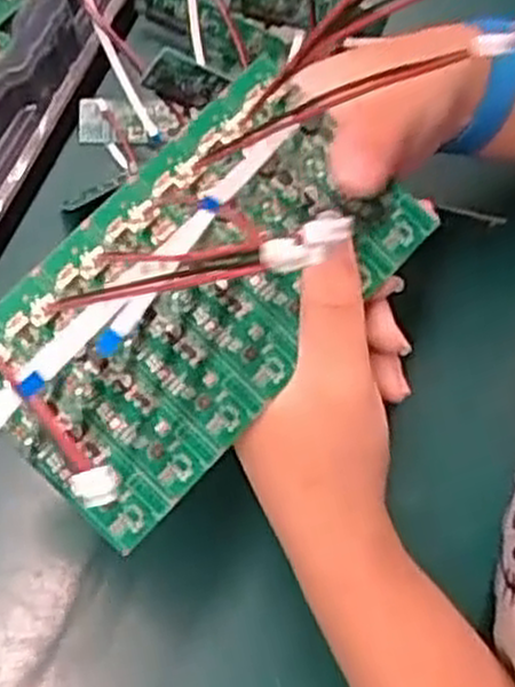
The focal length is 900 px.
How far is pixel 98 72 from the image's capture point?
1.551ft

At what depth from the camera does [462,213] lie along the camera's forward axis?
447 millimetres

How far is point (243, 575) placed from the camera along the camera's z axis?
38.8cm

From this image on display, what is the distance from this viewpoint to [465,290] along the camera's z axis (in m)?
0.46

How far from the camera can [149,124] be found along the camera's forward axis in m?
0.47

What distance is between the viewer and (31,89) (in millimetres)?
430

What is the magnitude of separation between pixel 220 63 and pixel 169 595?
28.7 cm

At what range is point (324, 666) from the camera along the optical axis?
0.38 meters

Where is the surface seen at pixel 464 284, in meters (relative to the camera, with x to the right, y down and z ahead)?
(0.101, -0.028, 0.458)

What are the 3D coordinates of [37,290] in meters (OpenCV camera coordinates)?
(-0.070, -0.017, 0.280)

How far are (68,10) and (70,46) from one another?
16 millimetres

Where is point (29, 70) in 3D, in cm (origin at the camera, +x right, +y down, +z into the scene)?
(-10.9, -13.0, 42.7)

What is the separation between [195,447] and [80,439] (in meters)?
0.04

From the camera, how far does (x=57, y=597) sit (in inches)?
14.86

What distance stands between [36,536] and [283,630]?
11.4cm

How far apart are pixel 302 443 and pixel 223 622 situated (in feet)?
0.42

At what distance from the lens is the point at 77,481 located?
10.74 inches

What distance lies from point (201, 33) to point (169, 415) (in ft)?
0.93
